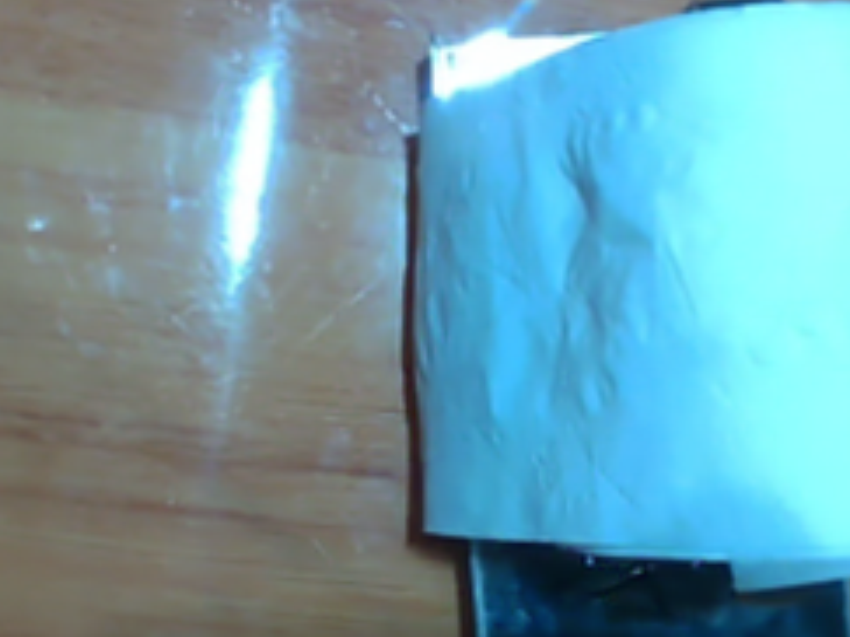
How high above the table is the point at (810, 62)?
11.2 centimetres
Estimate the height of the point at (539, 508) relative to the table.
7.4 centimetres
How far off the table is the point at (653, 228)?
9.9 centimetres
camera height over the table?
41.7 centimetres
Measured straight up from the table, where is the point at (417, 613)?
0.0 centimetres
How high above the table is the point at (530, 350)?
7.0 centimetres
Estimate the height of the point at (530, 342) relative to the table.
7.0 centimetres
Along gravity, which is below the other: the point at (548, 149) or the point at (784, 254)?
The point at (548, 149)
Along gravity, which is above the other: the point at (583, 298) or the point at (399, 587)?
The point at (583, 298)
